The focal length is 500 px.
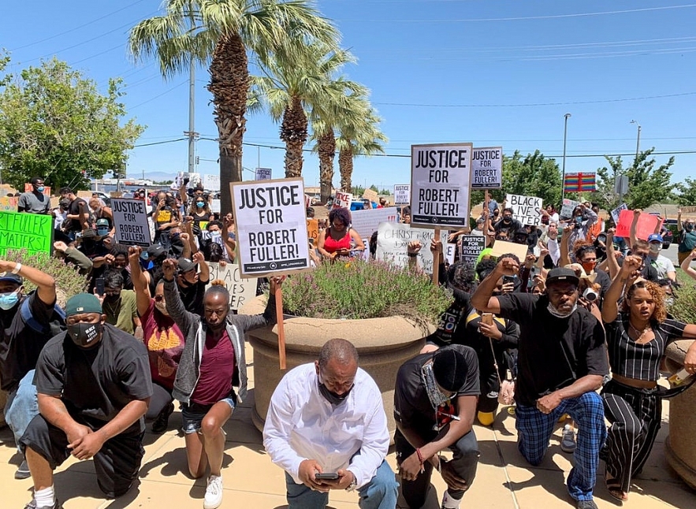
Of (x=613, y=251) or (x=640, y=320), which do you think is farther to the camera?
(x=613, y=251)

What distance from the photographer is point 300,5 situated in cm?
1400

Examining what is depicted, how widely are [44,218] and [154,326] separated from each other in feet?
7.83

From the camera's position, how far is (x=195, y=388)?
368 centimetres

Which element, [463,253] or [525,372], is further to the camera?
[463,253]

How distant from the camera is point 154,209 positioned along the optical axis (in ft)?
36.9

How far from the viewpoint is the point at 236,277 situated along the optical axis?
232 inches

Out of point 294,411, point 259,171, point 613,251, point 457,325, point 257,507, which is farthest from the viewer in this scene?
point 259,171

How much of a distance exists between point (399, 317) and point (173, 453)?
2.21 meters

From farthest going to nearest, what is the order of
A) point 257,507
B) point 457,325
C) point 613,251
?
point 613,251, point 457,325, point 257,507

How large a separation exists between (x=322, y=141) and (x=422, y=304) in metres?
27.4

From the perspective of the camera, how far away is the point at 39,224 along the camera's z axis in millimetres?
5594

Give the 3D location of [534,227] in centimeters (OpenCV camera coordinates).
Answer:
(410, -60, 1091)

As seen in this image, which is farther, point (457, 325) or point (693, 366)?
point (457, 325)

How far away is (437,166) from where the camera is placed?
16.9ft

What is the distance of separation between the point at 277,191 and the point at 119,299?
1.96m

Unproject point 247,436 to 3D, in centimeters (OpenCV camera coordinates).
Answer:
(-91, 164, 448)

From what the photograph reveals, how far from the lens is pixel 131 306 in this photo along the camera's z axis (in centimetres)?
480

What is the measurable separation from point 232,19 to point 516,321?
11.7 metres

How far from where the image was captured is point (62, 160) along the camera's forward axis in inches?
1088

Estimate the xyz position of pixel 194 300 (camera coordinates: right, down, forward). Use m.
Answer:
(-1.44, 0.43, 4.66)

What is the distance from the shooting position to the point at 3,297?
12.3 feet

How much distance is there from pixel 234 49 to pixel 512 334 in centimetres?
1181
